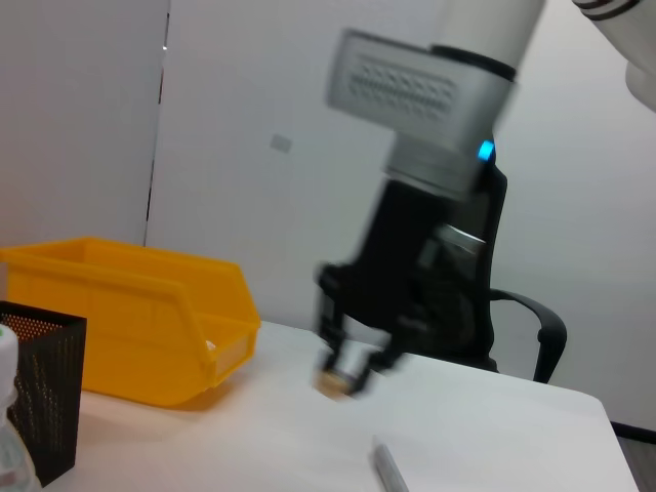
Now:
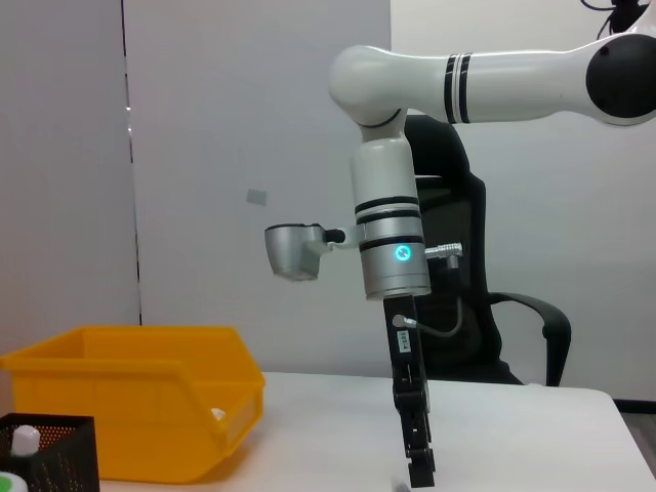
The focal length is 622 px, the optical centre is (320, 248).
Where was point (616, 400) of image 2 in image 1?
hidden
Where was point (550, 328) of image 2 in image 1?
[546, 332]
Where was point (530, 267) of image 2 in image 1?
[535, 272]
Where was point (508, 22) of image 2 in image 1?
[561, 21]
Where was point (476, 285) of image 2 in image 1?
[479, 279]
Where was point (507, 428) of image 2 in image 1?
[495, 414]
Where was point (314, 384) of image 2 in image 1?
[306, 340]
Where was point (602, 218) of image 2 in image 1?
[616, 236]
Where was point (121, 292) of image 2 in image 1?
[129, 215]
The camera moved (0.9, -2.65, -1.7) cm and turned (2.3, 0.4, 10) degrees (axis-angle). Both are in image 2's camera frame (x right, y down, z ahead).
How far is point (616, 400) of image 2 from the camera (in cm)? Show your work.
Same point in image 1: hidden, so can't triangulate
Estimated depth: about 261.7 cm
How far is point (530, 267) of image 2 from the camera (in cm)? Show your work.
Same point in image 1: (535, 272)
Lens distortion: small
With the camera's turn undone = (535, 272) rotated by (-2.3, -0.4, -10) degrees = (533, 260)
Parallax in y = 260 - 267 = -7 px, too small to triangulate
Estimated depth: about 260.4 cm
